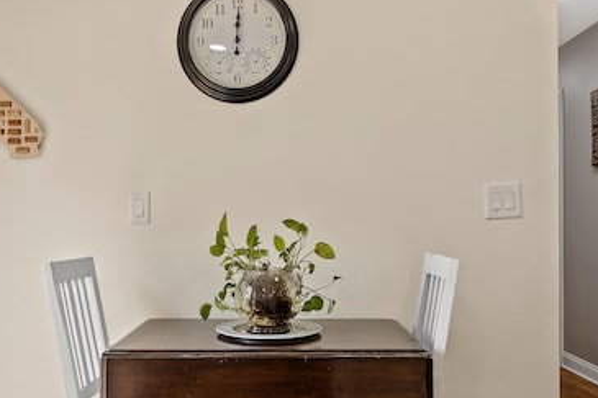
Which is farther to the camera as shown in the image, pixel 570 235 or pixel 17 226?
pixel 570 235

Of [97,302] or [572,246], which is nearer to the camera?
[97,302]

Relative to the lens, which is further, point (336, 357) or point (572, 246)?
point (572, 246)

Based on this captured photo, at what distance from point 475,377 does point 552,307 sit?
1.17 feet

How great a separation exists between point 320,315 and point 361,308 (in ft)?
0.47

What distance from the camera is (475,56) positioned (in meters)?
2.35

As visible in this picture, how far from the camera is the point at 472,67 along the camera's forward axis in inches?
92.5

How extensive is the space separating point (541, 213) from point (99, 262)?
5.08 feet

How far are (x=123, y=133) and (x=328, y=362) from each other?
114 centimetres

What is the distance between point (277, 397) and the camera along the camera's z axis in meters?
1.68

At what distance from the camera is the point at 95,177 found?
2320mm

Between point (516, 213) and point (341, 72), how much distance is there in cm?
77

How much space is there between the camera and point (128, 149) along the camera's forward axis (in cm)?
232

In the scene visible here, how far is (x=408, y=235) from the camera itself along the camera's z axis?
2.32m

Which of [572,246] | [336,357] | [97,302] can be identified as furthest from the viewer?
[572,246]

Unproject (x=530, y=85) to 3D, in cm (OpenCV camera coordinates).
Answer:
(79, -39, 235)

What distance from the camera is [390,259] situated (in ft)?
7.60

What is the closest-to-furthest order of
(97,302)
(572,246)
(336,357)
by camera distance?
(336,357) → (97,302) → (572,246)

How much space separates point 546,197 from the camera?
2.33 meters

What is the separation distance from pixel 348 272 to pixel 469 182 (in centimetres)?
52

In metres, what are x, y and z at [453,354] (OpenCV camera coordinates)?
(0.53, 0.54, 2.32)

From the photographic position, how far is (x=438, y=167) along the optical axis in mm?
2332

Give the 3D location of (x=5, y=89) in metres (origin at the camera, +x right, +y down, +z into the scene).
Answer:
(-1.05, -0.39, 2.34)
